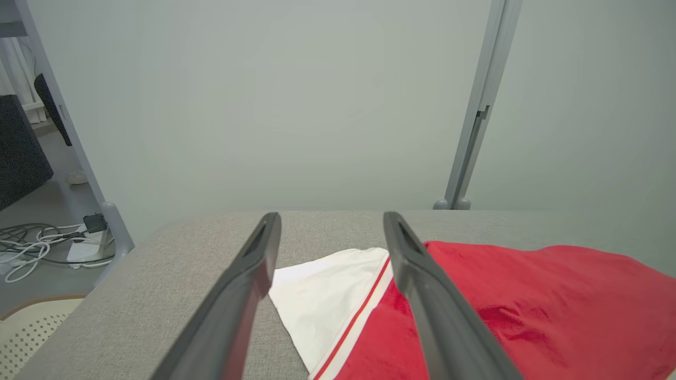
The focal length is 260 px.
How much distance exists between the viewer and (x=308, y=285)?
28.4 centimetres

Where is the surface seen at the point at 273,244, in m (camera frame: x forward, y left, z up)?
(0.091, 0.022, -0.020)

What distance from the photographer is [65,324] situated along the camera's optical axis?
26.2 cm

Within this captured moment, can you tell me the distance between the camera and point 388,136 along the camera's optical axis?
0.64 metres

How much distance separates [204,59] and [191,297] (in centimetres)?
47.5

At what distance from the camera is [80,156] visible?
60.0cm

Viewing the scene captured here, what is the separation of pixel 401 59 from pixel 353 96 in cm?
13.0

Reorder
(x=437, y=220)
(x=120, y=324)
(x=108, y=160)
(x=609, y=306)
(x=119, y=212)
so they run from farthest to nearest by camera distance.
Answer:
(x=119, y=212)
(x=108, y=160)
(x=437, y=220)
(x=120, y=324)
(x=609, y=306)

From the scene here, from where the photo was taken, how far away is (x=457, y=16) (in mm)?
530

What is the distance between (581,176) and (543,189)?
0.11 meters

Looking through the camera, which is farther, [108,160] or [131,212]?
[131,212]

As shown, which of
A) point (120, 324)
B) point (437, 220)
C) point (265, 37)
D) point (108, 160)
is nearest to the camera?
point (120, 324)

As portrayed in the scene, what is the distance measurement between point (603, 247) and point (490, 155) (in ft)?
1.25

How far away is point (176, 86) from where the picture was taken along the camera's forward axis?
54.9 cm

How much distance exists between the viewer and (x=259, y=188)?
2.240 ft

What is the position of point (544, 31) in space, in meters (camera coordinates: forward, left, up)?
(0.554, -0.462, 0.350)

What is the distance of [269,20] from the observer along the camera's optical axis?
509 mm

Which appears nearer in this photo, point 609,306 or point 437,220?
point 609,306

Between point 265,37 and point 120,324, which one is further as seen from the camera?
point 265,37

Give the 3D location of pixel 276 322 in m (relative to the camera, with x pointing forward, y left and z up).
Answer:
(0.248, 0.058, -0.129)

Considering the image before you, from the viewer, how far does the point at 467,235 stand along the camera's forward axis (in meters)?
0.38

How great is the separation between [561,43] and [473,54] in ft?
0.69

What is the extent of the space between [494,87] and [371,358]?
65.1 centimetres
